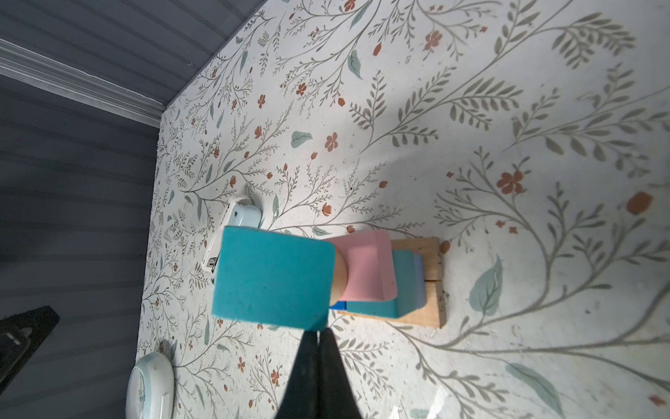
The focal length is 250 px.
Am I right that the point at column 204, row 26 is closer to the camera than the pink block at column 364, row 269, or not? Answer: nope
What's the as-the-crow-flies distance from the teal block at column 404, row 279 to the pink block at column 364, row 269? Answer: ~3.0cm
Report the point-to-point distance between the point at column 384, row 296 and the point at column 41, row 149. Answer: ~70.5cm
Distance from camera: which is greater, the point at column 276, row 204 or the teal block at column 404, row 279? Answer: the point at column 276, row 204
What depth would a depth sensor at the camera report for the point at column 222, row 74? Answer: ~39.2cm
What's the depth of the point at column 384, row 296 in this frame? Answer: ~11.1cm
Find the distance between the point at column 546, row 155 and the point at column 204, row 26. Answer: ~52.0cm
